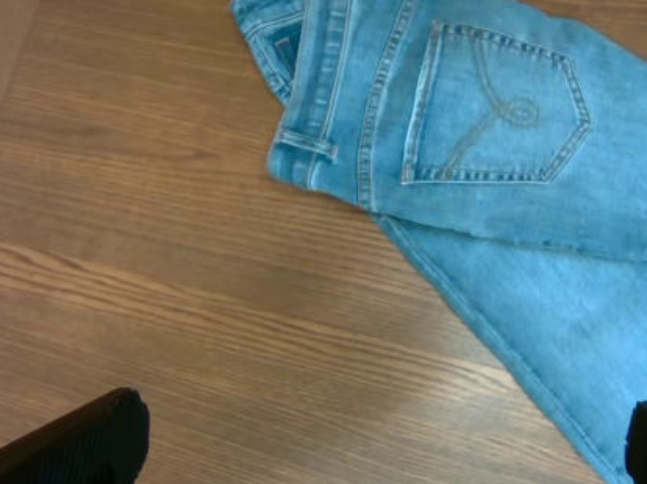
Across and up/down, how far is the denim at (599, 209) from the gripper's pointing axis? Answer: Go 6.6 inches right and 3.4 inches down.
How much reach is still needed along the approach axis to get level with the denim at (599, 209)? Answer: 12.1 inches in the pointing direction.
